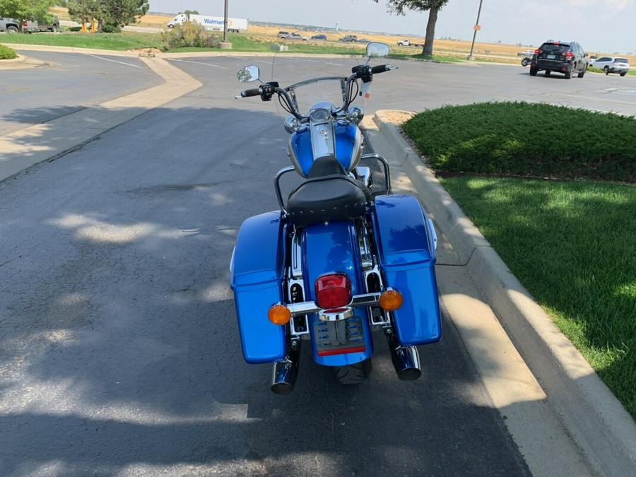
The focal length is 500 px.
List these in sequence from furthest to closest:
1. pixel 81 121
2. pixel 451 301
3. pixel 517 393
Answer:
1. pixel 81 121
2. pixel 451 301
3. pixel 517 393

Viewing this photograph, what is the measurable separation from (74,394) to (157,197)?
357 centimetres

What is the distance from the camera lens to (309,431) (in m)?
2.74

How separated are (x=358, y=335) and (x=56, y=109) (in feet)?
35.8

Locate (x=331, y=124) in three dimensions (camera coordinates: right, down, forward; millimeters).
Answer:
(103, -853, 3752)

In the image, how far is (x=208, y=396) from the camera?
9.83 ft

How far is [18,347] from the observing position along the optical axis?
340 cm

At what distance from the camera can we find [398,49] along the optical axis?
51.0 metres

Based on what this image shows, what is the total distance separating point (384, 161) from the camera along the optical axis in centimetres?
414

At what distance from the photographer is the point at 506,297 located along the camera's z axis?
3658 mm

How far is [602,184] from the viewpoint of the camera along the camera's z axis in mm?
5941

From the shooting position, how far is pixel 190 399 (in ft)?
9.73

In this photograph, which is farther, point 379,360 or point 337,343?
point 379,360

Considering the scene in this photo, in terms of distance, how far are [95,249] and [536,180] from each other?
16.9ft

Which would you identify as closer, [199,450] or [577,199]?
[199,450]

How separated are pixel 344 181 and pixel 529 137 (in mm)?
4665

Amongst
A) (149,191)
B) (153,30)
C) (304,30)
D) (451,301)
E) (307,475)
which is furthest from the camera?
(153,30)

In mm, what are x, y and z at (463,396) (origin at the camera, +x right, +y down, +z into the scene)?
(873, 947, 2994)

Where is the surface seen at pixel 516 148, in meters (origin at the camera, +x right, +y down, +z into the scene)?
(2.54, -1.16, 6.41)

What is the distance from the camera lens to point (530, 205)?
524cm

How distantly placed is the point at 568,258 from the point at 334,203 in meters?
2.41

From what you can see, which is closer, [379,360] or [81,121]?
[379,360]

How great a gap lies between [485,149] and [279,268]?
4682mm
